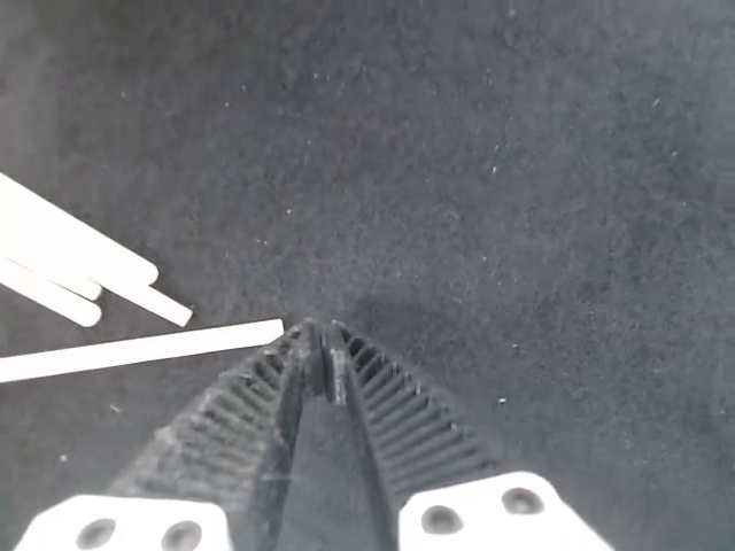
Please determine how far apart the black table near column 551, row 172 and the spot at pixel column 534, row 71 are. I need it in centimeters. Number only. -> 2.9
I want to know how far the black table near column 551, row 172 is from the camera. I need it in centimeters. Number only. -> 14.7
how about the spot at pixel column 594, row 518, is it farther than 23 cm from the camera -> No.
